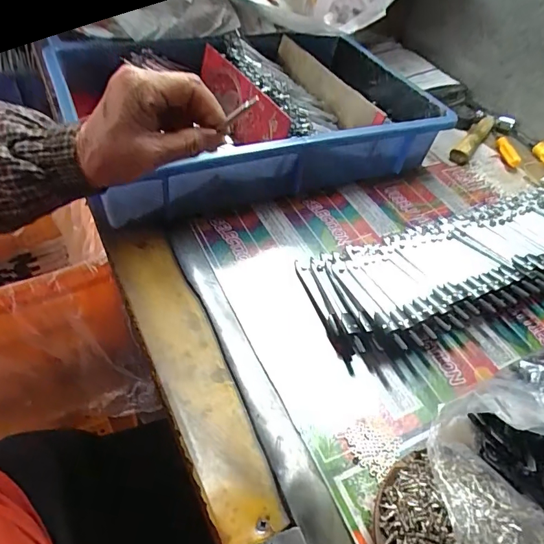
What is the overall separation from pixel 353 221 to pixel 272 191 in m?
0.098

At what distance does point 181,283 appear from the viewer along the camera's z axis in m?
0.405

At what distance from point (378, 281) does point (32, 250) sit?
2.419ft

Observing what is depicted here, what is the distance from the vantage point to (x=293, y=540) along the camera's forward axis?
266 mm

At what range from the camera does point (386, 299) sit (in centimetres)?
38.1

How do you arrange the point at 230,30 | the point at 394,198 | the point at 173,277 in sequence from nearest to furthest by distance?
the point at 173,277
the point at 394,198
the point at 230,30

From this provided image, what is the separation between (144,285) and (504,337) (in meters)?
0.332

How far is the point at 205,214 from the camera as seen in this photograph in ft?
1.558

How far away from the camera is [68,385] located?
66.5 centimetres

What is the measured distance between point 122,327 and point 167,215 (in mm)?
235

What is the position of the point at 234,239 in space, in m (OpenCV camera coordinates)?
(-0.038, -0.034, 0.451)

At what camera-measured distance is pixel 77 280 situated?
586 mm

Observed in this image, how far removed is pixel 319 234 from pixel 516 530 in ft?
1.009

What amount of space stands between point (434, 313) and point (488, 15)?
1.544ft

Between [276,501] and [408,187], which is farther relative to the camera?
[408,187]

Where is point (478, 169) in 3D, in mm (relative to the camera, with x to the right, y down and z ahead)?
(277, -137, 587)

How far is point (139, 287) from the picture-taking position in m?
0.395

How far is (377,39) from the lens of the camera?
76.0 cm

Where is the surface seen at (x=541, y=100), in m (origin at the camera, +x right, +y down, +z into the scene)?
(0.389, -0.248, 0.633)

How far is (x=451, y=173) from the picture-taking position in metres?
0.570

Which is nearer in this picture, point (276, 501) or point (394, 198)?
point (276, 501)

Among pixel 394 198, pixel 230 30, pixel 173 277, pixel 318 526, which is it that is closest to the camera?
pixel 318 526

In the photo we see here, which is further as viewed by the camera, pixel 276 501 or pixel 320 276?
pixel 320 276
